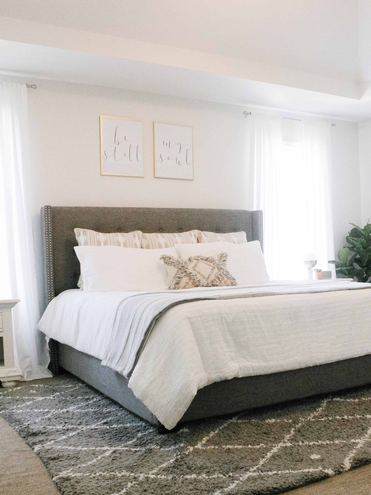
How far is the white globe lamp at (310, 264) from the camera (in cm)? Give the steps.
Edge pixels: (310, 251), (310, 279)
Actual size ≈ 28.0 cm
Size in the image = 279 − 251 = 28 px
Focal length ≈ 470 px
Depth = focal length × actual size / size in the image = 470 × 28.0 / 28 = 470.0 cm
